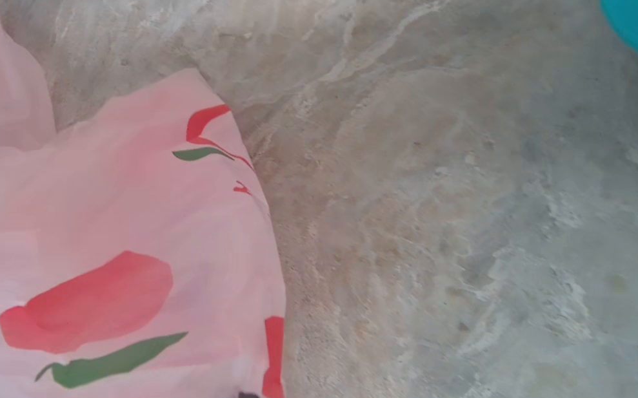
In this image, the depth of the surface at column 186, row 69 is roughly 13.8 inches.
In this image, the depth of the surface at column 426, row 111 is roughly 11.5 inches.
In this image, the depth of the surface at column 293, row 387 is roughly 11.3 inches.
